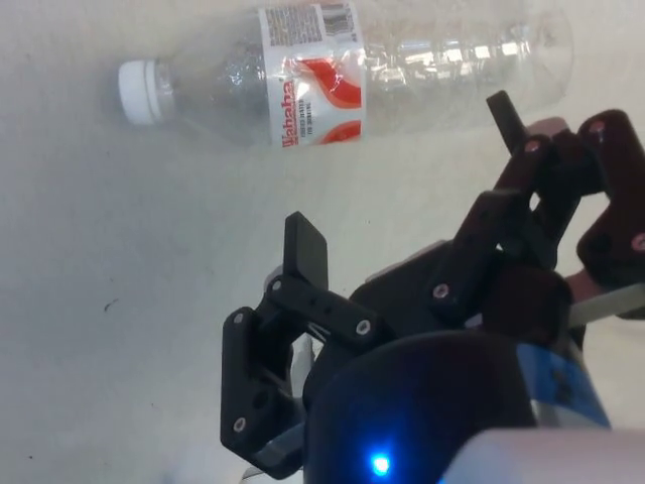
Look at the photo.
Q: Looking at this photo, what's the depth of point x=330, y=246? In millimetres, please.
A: 441 mm
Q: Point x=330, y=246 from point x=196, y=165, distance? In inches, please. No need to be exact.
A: 4 in
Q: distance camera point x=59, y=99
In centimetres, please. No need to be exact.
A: 34 cm
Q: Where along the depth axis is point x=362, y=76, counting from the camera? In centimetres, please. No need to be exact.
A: 29 cm
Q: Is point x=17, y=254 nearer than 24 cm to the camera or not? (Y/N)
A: N
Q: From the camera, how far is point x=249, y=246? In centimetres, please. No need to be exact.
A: 43 cm
